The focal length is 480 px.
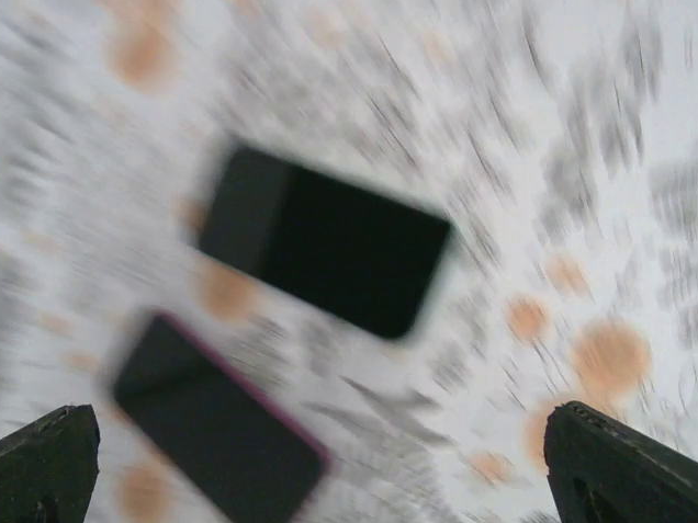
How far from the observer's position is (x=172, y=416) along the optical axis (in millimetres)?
288

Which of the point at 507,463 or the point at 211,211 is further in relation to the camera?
the point at 211,211

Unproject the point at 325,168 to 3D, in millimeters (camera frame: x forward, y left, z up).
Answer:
(269, 14, 53)

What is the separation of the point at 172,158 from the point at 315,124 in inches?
3.95

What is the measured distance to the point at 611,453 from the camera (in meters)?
0.077

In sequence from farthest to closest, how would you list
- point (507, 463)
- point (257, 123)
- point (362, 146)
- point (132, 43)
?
point (132, 43) → point (257, 123) → point (362, 146) → point (507, 463)

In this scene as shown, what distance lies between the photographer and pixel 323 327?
264 millimetres

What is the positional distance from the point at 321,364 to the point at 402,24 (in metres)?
0.192

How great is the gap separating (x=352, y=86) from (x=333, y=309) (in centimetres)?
12.6

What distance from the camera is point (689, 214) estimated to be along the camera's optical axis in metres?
0.218

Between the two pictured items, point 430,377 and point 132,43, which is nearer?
point 430,377

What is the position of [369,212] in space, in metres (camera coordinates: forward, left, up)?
(0.256, -0.010, 0.026)

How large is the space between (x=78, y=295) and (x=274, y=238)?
15.9 centimetres

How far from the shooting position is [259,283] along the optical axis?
277 millimetres

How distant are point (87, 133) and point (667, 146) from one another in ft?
1.141

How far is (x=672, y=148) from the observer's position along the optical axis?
22.2 centimetres

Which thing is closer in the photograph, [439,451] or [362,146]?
[439,451]

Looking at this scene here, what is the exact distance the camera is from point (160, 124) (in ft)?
1.003

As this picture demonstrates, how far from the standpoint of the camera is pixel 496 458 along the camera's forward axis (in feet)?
0.769

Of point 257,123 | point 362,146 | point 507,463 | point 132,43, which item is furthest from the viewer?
point 132,43

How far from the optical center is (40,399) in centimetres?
32.3

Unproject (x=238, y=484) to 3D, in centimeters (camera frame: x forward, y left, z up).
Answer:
(27.2, 6.5, -13.0)

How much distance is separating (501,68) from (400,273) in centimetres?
11.6
